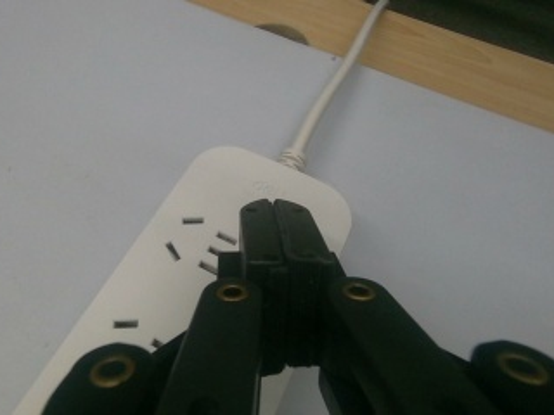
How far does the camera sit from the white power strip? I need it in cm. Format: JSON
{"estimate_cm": 12.3}
